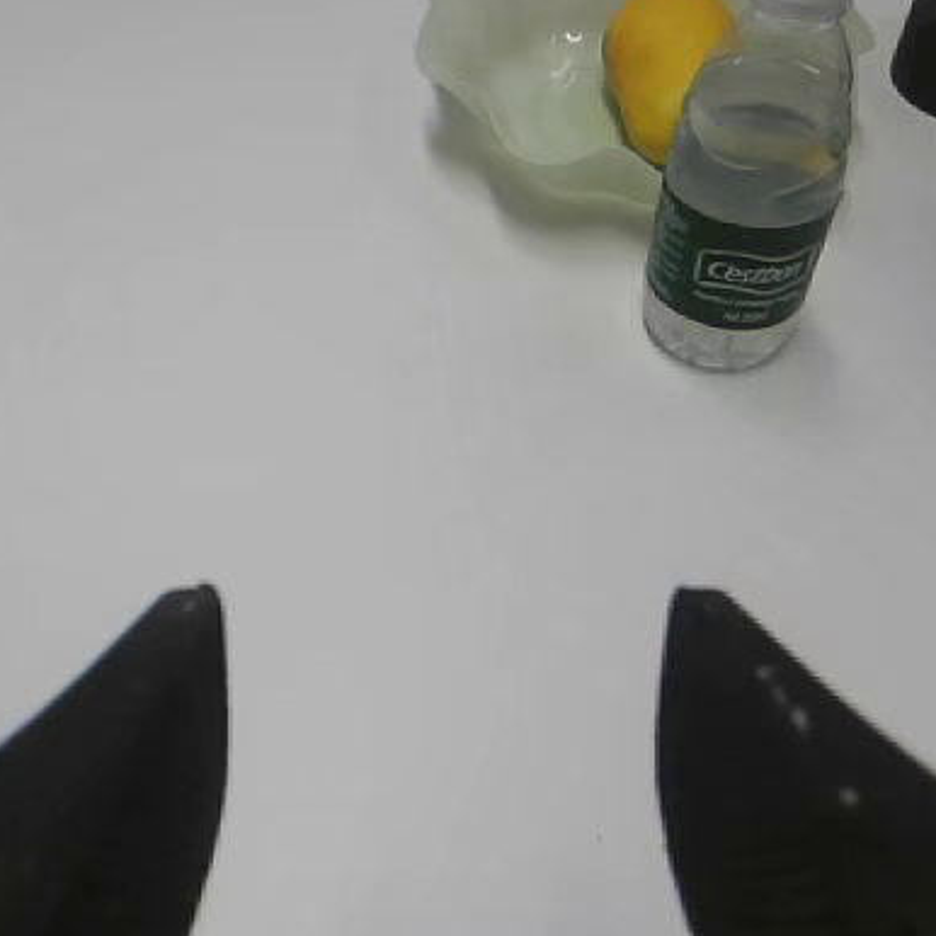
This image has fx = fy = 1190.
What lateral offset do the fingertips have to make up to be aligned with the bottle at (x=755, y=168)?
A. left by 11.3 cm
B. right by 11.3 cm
B
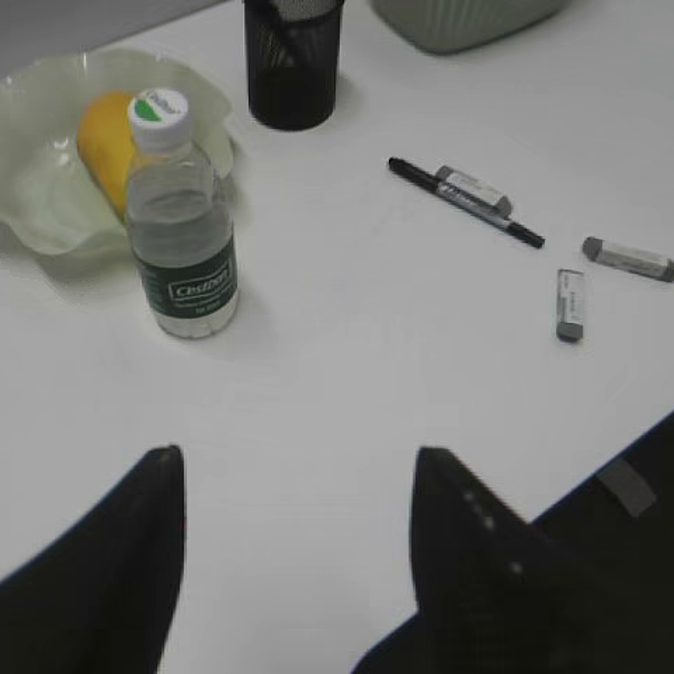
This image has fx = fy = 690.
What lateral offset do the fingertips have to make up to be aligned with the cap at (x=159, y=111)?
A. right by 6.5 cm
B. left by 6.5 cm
B
